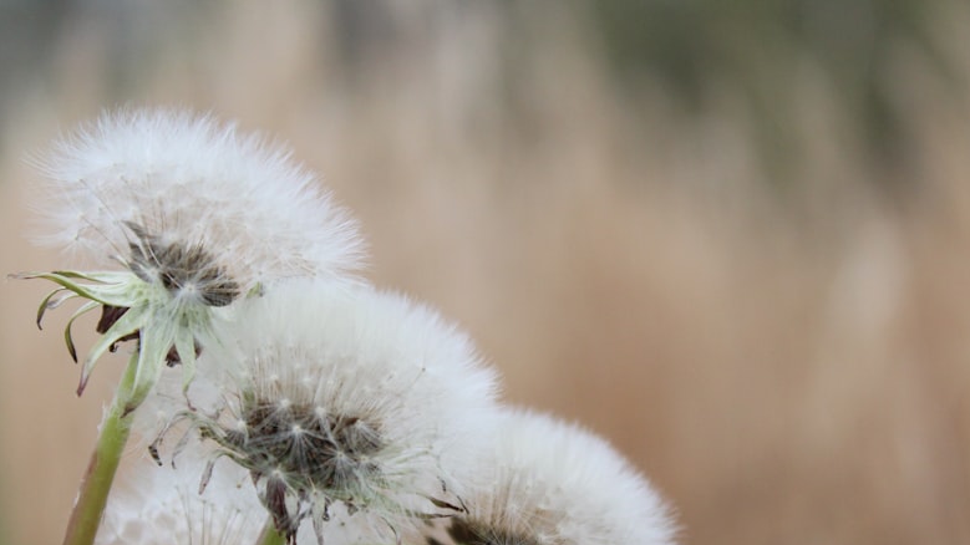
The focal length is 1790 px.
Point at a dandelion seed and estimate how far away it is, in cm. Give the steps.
Position in the image: (181, 232)
Endpoints: (34, 274), (343, 212)
Size in the image = √((343 − 34)² + (274 − 212)²) = 315 px
Actual size ≈ 3.8 cm
Depth = focal length × actual size / size in the image = 1790 × 3.8 / 315 = 21.6 cm
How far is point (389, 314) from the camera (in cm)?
21.2
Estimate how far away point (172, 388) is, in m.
0.207
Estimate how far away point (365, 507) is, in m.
0.212
